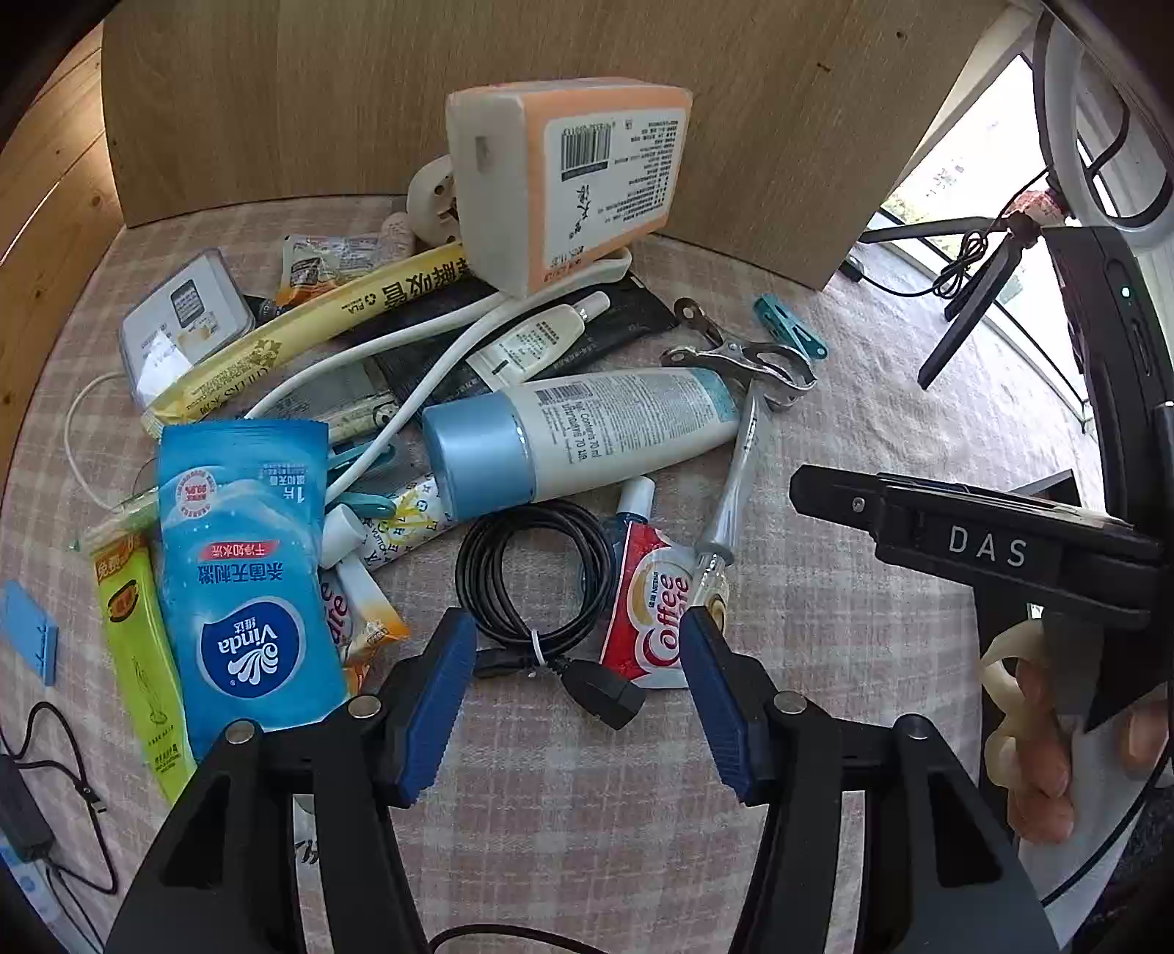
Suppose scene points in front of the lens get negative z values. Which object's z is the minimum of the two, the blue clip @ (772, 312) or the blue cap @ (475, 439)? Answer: the blue clip
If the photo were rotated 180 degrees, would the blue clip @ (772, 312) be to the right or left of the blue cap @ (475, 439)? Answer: left
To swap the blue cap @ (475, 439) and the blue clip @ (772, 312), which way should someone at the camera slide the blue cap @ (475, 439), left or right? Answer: right
